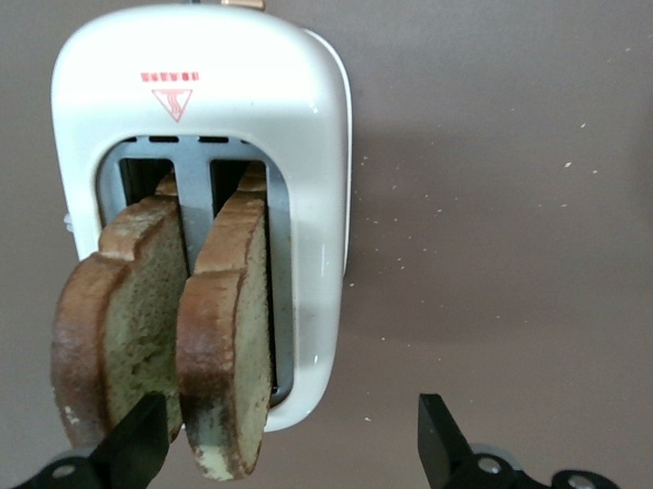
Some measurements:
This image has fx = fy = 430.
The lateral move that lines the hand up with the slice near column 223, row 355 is 2.1 cm to the left.
